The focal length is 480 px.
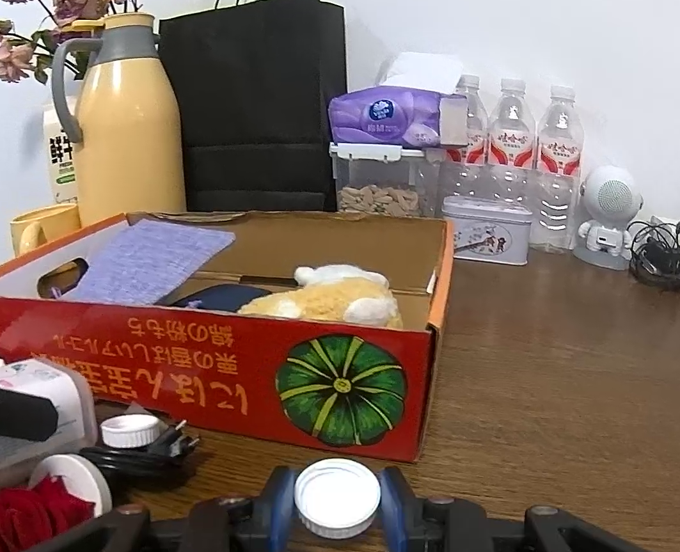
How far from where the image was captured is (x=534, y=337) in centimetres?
35.1

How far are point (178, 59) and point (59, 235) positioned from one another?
289 mm

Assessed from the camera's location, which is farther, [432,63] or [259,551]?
[432,63]

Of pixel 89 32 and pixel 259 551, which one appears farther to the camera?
pixel 89 32

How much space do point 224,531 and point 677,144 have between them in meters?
0.720

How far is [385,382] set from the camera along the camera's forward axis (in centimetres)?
19.8

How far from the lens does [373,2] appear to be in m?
0.597

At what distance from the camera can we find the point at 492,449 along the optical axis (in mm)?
223

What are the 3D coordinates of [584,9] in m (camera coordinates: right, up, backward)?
(0.327, 0.386, -0.519)

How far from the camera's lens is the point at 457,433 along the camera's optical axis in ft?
0.771

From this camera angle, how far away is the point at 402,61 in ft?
1.858

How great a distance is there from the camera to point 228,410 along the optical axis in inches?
8.84

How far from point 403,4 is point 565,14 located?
0.223 meters

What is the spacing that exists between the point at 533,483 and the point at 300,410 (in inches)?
4.62

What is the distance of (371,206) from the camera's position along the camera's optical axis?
0.556 meters

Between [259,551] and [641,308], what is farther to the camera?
[641,308]

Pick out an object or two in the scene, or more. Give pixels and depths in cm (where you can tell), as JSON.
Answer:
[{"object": "yellow jug", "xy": [125, 128], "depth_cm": 48.8}, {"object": "black cable", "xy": [145, 455]}, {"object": "white cap", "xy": [337, 497], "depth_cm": 12.8}, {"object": "red rose", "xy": [29, 518], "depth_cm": 12.5}, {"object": "brown wooden table", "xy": [623, 416], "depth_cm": 24.6}]

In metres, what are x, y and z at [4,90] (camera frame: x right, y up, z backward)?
(-0.731, 0.457, -0.811)
